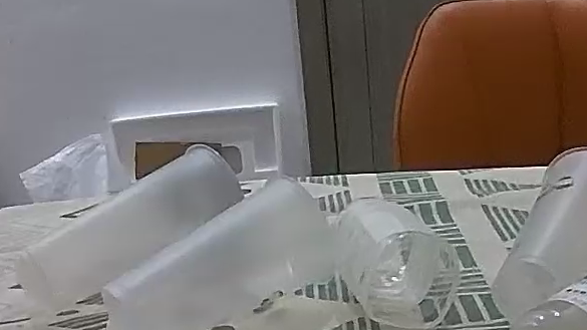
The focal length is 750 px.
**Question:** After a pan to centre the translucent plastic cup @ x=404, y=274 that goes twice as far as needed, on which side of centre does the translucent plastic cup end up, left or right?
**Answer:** left

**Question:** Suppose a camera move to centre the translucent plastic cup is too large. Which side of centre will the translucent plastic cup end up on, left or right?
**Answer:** left

